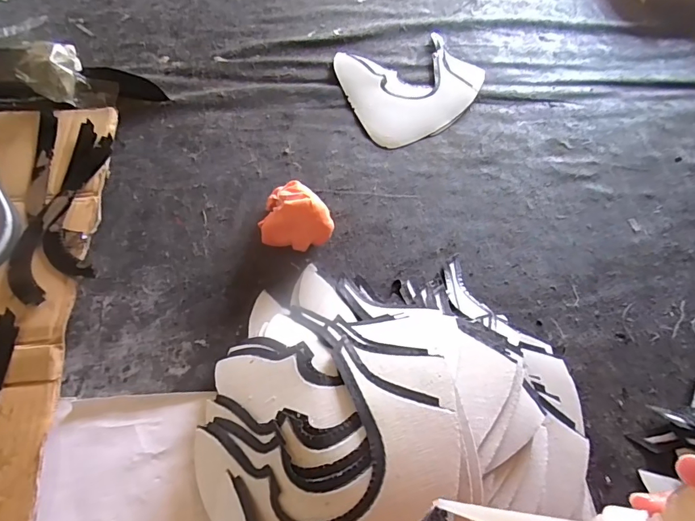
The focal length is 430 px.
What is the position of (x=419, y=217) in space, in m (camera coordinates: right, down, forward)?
(0.077, -0.045, 0.456)

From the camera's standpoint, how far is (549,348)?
0.371 meters

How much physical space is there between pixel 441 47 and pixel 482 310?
0.438m

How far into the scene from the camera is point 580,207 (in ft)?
1.580

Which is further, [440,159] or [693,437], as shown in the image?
[440,159]

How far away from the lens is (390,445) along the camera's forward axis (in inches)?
10.40

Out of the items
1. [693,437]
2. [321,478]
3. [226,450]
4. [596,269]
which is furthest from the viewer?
[596,269]

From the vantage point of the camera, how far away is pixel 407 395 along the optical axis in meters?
0.280

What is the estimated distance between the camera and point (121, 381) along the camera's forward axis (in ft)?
1.141

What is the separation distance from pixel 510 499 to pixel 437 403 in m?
0.081

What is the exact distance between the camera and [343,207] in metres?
0.457

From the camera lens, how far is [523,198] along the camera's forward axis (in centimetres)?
48.5

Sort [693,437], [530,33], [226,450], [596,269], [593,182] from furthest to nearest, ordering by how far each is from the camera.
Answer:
[530,33] → [593,182] → [596,269] → [693,437] → [226,450]

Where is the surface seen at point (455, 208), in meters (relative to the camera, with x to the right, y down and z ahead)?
(0.118, -0.057, 0.469)

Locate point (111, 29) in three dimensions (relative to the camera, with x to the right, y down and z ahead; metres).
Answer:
(-0.339, -0.331, 0.617)

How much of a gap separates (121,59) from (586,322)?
0.645 meters

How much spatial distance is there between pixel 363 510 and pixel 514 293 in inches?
9.81

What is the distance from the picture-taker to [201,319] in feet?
1.248

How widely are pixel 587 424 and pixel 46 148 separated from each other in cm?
59.4

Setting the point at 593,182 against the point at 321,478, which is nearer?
the point at 321,478

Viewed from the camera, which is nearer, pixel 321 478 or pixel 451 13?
pixel 321 478

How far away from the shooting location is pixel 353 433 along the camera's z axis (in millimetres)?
273

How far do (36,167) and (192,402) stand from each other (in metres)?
0.317
